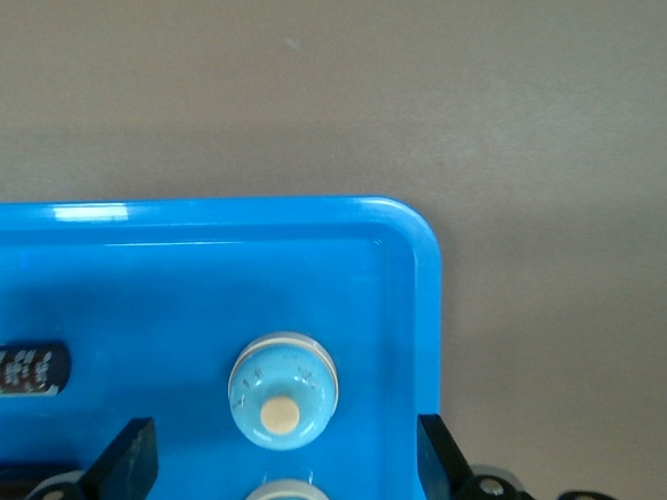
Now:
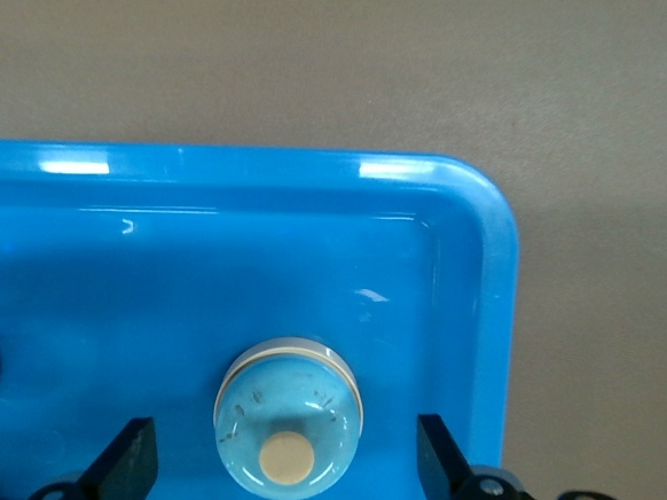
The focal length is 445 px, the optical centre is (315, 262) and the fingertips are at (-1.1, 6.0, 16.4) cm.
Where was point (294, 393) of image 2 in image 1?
[284, 370]
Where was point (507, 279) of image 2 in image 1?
[433, 281]
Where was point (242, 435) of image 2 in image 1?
[248, 401]
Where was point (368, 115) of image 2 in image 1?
[331, 165]
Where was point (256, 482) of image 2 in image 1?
[259, 436]
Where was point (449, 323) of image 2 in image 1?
[397, 315]
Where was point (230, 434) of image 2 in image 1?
[240, 400]
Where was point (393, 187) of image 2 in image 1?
[348, 220]
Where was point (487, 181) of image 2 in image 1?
[414, 212]
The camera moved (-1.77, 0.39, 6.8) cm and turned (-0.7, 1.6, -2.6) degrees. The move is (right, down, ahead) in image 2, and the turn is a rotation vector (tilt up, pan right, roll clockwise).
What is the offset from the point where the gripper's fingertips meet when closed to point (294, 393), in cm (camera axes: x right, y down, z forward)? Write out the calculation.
Match in image 1: (284, 370)
Lens distortion: small
Without the rotation = (284, 370) rotated by (0.7, -1.6, 2.6) degrees = (267, 363)
Parallax in y = 363 - 393 = -30 px
Pixels from centre = 363 - 262 = 101 px
Depth = (focal length × move down - pixels from centre × move ahead) / parallax = (445 × 0.39 - 101 × 6.8) / (-30) = (173.55 - 686.8) / (-30) = -513.25 / (-30) = 17.1 cm
Right of the camera = (x - centre x) × depth / focal length = (294 - 315) × 17.1 / 445 = -0.8 cm
Down from the camera = (y - centre y) × depth / focal length = (393 - 262) × 17.1 / 445 = 5.0 cm
From the fingertips = (right, down, depth) - fingertips = (-0.8, 5.0, 17.1) - (-1.1, 6.0, 16.4) = (0.3, -1.0, 0.7) cm
Would closing now pinch that exact spot? maybe
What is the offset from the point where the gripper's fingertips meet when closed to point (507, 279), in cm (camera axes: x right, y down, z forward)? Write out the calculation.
Match in image 1: (433, 281)
Lens distortion: small
Without the rotation = (433, 281) rotated by (0.7, -1.6, 2.6) degrees = (419, 280)
Parallax in x = 419 - 507 = -88 px
Pixels from centre = 419 - 315 = 104 px
Depth = (focal length × move right - pixels from centre × move ahead) / parallax = (445 × (-1.77) - 104 × 6.8) / (-88) = (-787.65 - 707.2) / (-88) = -1494.85 / (-88) = 17.0 cm
Right of the camera = (x - centre x) × depth / focal length = (507 - 315) × 17.0 / 445 = 7.3 cm
Down from the camera = (y - centre y) × depth / focal length = (279 - 262) × 17.0 / 445 = 0.6 cm
From the fingertips = (right, down, depth) - fingertips = (7.3, 0.6, 17.0) - (-1.1, 6.0, 16.4) = (8.4, -5.4, 0.6) cm
Would closing now pinch that exact spot? no
